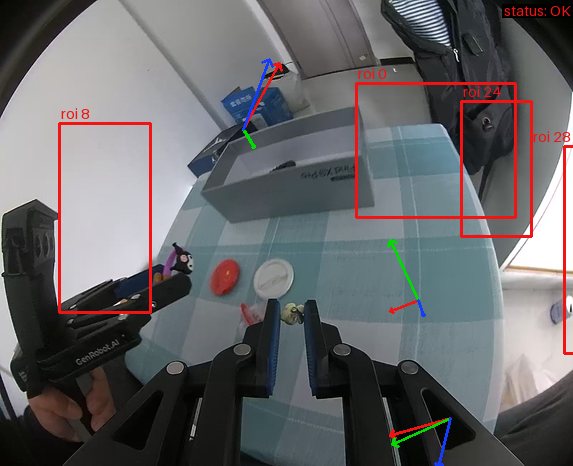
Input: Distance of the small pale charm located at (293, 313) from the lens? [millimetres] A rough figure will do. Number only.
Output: 124
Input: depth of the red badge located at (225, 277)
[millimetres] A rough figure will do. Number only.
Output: 229
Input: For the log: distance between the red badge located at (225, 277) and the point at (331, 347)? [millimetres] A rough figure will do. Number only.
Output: 173
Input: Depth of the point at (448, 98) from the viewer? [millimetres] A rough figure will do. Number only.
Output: 246
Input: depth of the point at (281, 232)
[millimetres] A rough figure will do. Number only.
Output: 238
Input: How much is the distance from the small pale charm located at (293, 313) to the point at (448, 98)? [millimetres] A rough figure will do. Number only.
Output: 422
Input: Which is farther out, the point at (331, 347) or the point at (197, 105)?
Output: point at (197, 105)
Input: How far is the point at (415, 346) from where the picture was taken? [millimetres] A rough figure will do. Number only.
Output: 128
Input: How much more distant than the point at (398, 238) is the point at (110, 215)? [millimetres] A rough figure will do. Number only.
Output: 555
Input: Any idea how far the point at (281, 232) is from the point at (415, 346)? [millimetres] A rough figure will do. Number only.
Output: 171
